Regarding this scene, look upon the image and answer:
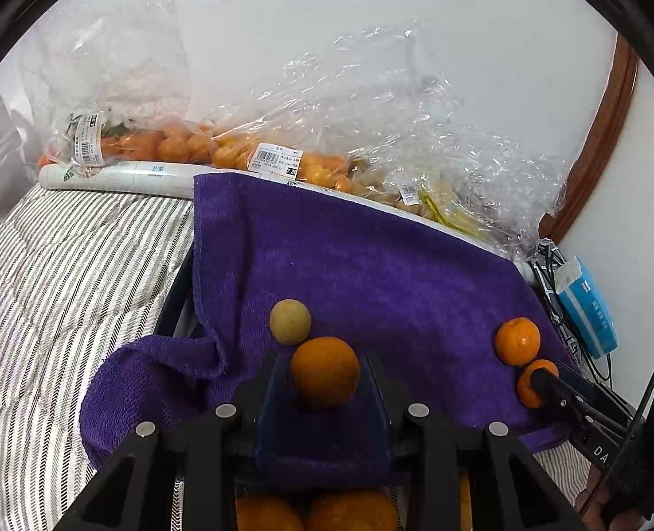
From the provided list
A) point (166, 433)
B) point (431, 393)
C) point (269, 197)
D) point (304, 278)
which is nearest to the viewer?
point (166, 433)

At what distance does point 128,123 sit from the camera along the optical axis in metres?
0.22

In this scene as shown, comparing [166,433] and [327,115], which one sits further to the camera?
[327,115]

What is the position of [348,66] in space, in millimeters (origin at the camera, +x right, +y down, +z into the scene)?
(26, -235, 256)

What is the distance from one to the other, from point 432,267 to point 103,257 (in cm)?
29.1

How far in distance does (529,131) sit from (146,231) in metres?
0.61

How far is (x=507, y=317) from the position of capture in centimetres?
24.6

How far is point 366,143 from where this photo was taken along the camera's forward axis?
0.31m

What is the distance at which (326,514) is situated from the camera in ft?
0.23

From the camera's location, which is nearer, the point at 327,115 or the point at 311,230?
the point at 311,230

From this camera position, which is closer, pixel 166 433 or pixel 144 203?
pixel 166 433

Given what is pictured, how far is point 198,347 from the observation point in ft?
0.35

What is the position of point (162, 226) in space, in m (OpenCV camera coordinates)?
(-0.135, -0.035, 0.195)

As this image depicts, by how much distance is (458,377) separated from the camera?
17.2 cm

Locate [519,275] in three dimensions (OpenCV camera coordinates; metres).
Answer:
(0.233, 0.007, 0.270)

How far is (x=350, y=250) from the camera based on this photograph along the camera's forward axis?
23.3 centimetres

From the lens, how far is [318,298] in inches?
7.26

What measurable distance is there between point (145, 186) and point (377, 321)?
0.776ft

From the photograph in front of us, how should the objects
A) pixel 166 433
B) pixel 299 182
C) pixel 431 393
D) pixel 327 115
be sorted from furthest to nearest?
pixel 327 115, pixel 299 182, pixel 431 393, pixel 166 433

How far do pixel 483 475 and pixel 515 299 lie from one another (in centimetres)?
27.2

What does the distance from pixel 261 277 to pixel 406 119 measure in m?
0.28

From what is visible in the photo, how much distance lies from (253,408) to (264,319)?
87 mm

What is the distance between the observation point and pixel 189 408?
0.311 ft
